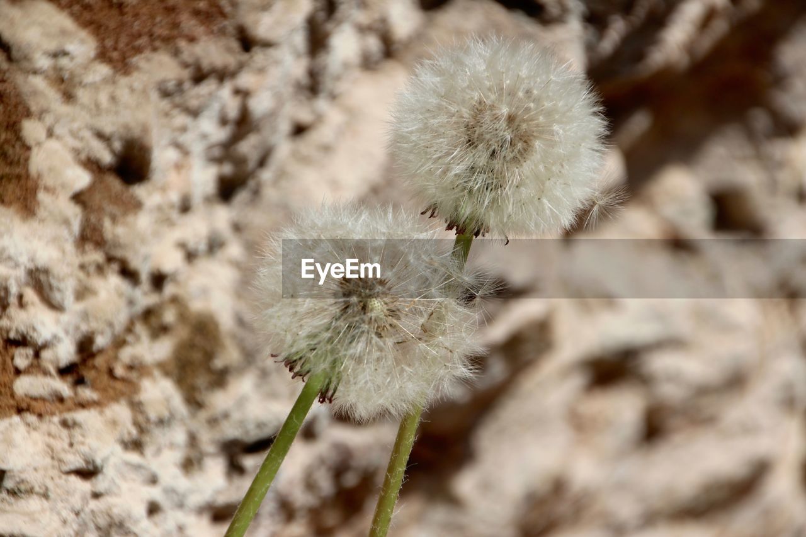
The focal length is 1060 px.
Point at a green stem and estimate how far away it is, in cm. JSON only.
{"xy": [276, 456], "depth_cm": 19.4}
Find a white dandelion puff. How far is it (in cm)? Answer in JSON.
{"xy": [370, 313], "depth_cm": 19.8}
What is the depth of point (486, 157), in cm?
20.5
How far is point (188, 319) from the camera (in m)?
0.26
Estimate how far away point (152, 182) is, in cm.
25.0
